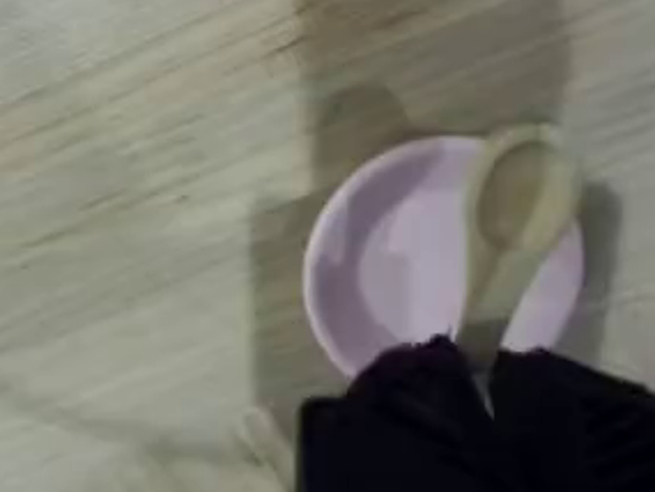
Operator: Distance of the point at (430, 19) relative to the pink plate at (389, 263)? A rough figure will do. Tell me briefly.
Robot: I get 67 millimetres.
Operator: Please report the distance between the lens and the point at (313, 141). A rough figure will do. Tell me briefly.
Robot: The point at (313, 141) sits about 237 millimetres away.
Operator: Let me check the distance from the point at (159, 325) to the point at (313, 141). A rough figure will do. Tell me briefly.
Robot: I'd say 71 millimetres.
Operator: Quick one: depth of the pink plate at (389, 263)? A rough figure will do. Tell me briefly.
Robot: Its depth is about 243 millimetres.
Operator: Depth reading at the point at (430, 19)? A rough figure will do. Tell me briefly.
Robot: It's 230 millimetres away.
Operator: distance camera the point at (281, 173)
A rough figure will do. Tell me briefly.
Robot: The depth is 238 millimetres.
